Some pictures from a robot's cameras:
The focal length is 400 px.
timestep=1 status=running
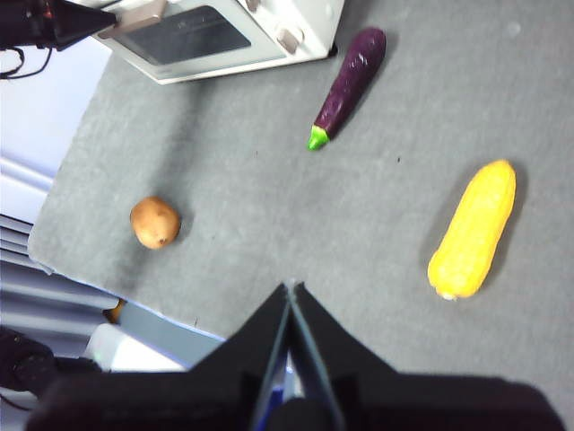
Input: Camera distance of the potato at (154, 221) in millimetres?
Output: 574
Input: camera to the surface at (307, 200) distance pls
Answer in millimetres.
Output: 508
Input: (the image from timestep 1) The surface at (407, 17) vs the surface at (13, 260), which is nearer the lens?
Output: surface at (407, 17)
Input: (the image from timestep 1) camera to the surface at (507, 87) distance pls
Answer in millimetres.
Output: 420
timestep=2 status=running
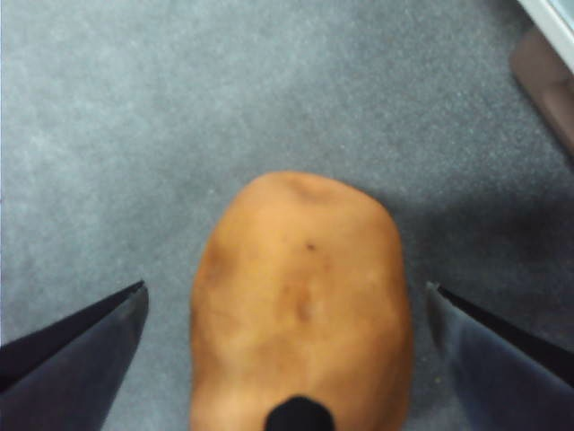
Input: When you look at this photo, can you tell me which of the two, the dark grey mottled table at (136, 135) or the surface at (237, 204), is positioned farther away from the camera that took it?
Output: dark grey mottled table at (136, 135)
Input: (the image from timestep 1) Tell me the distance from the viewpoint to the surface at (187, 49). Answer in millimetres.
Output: 610
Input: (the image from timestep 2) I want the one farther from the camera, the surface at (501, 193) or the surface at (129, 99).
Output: surface at (129, 99)
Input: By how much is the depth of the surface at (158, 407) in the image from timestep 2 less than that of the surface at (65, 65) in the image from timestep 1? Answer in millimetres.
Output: 1324
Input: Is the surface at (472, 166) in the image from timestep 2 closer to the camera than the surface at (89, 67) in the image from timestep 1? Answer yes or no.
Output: yes
